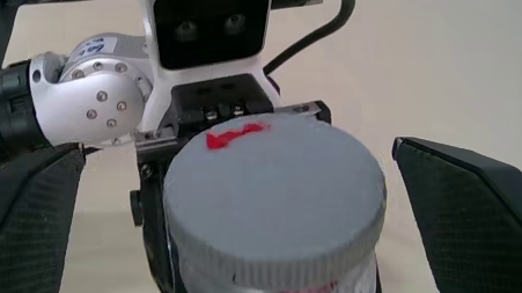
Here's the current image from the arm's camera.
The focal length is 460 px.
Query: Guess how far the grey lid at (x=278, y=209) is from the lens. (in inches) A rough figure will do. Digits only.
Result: 3
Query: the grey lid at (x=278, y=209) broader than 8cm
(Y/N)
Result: N
